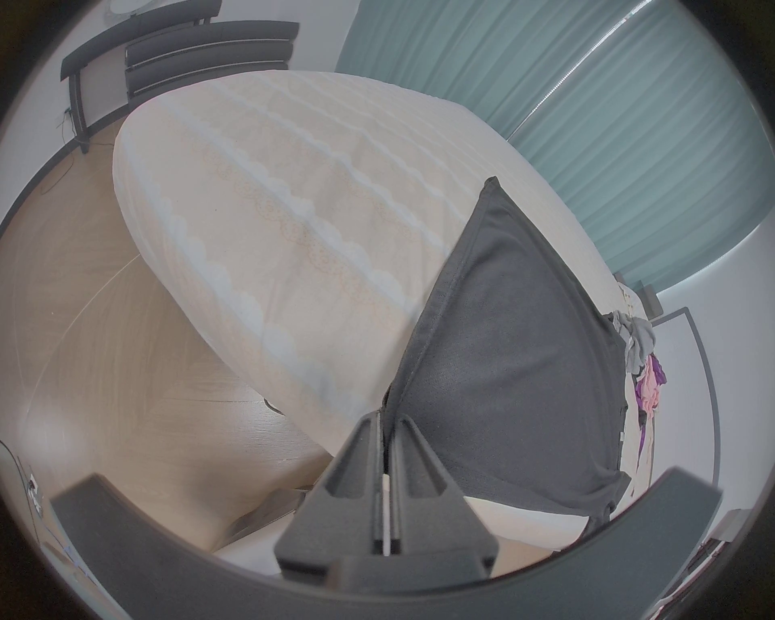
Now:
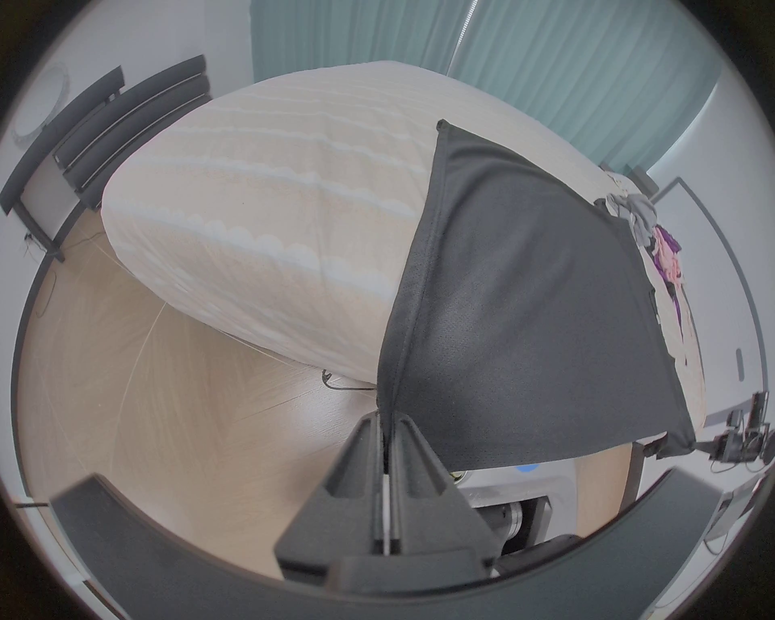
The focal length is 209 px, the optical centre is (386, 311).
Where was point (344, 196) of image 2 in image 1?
[329, 247]
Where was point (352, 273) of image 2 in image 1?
[294, 355]
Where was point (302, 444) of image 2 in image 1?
[220, 449]
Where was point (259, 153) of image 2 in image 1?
[269, 151]
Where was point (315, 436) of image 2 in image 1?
[236, 447]
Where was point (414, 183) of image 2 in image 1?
[421, 257]
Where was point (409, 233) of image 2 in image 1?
[385, 325]
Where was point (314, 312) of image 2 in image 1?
[245, 370]
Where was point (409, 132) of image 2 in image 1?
[445, 189]
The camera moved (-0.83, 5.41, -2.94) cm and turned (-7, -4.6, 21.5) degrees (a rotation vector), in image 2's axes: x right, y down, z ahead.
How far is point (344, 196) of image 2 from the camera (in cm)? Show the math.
Same point in image 1: (329, 247)
Lens distortion: too large to triangulate
Depth by eye ≈ 16.7 cm
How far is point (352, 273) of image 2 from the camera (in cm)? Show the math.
Same point in image 1: (294, 355)
Lens distortion: small
Without the rotation = (294, 355) rotated by (7, 4.6, -21.5) degrees = (332, 354)
Shift in y = 354 - 273 = 81 px
Pixels from centre = 354 - 311 = 43 px
Depth = (focal length × move down - pixels from centre × move ahead) / shift = (209 × 5.41 - 43 × (-2.94)) / 81 = (1130.69 - (-126.42)) / 81 = 1257.11 / 81 = 15.5 cm
